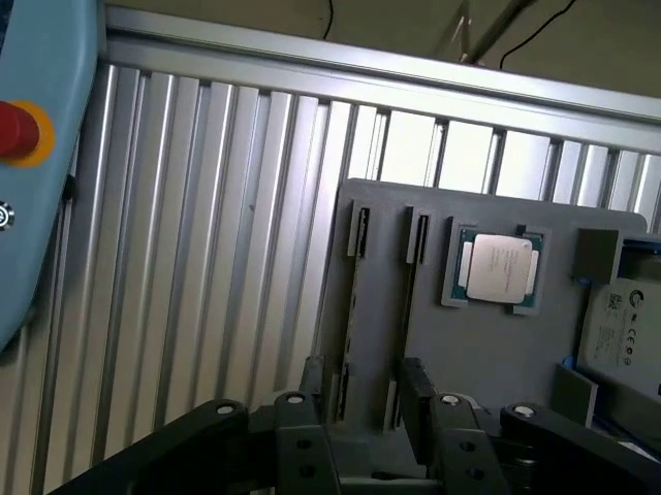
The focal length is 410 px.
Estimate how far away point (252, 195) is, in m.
0.279
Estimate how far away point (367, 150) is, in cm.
27.3
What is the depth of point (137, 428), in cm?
28.3
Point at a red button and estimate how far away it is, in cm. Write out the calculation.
Location: (19, 129)
Opposite edges: (19, 107), (19, 157)
Span in pixels = 157 - 107 = 50 px
Real span ≈ 2.6 cm
Distance from the camera = focal length * real span / span in pixels = 410 * 2.6 / 50 = 21.3 cm
